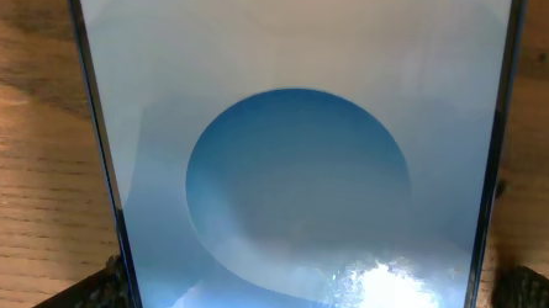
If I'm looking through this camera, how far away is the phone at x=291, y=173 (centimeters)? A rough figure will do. The phone at x=291, y=173 sits about 8 cm away.
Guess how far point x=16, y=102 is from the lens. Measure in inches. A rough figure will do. Estimated at 3 in.
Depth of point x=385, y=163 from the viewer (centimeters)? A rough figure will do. Somewhere near 8 cm.
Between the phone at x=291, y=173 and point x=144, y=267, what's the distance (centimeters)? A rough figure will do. That's roughly 4 cm.
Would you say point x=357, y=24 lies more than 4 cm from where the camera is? Yes.
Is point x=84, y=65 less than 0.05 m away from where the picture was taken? No.
